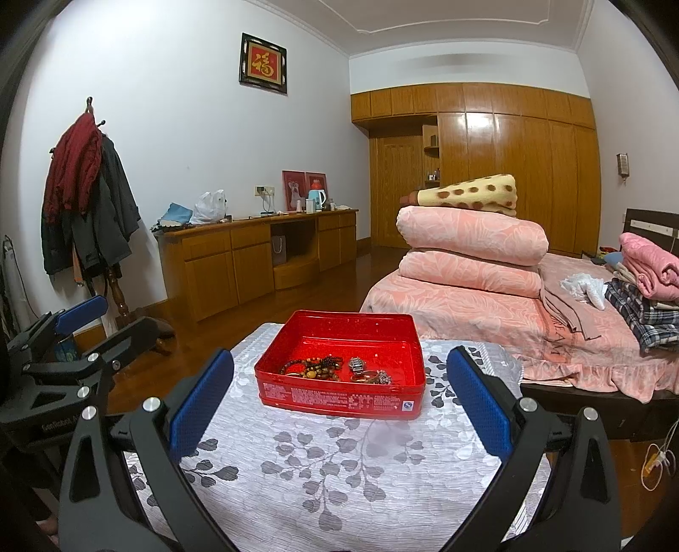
the tin @ column 342, row 365 z-depth - 47 cm
farther from viewpoint the surface at column 226, row 259 vs the surface at column 404, row 88 - the surface at column 404, row 88
sensor-to-surface at column 150, row 142 distance - 133 cm
distance from the surface at column 322, row 207 to the tin @ column 342, row 365 - 227 cm
